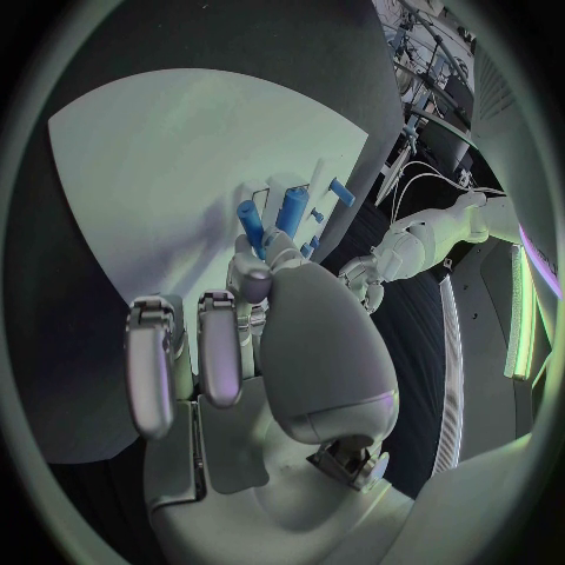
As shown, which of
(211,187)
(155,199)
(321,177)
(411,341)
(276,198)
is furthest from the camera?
(411,341)

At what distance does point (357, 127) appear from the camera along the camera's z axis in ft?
0.596

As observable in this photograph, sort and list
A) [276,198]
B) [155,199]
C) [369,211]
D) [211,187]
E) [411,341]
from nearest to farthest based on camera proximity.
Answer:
[155,199], [211,187], [276,198], [411,341], [369,211]

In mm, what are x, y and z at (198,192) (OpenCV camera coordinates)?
(-53, -47, 90)

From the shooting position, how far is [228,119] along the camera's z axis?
7.3 cm

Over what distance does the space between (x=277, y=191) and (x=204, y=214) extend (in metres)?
0.063

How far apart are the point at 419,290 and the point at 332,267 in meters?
1.474

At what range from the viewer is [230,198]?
0.375 feet

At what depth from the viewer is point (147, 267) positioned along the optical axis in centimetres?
8.9

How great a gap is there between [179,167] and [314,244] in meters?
0.288

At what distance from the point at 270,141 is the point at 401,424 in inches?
58.16

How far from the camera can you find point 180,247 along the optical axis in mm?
105

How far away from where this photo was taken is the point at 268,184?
130 millimetres

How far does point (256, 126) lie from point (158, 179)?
0.227 ft

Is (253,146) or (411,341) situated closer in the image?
(253,146)

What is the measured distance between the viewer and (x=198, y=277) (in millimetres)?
140

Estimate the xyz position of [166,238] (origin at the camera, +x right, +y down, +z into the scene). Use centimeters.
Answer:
(-7.5, -2.4, 9.0)

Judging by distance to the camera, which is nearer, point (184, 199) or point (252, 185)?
point (184, 199)

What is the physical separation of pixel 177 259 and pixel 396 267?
14.85 inches

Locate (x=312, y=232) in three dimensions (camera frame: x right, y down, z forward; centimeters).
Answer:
(6.9, -8.0, 30.8)

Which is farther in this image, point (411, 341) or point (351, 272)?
point (411, 341)

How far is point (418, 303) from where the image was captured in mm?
1390

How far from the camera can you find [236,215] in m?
0.130
